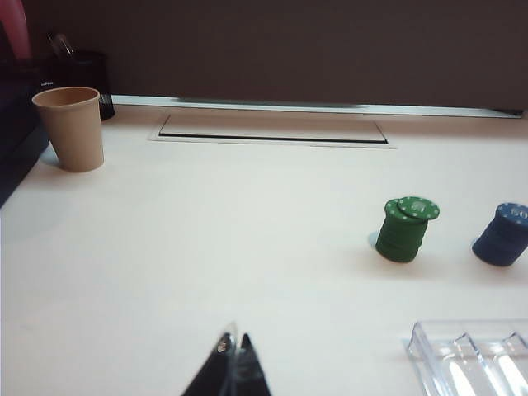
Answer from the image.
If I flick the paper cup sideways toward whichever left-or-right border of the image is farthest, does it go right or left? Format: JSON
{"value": "right"}
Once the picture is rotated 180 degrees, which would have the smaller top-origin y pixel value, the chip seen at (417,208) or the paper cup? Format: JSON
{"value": "the chip"}
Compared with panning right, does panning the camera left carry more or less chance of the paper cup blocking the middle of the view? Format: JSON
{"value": "more"}
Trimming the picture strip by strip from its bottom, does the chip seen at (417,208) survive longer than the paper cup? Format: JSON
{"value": "no"}
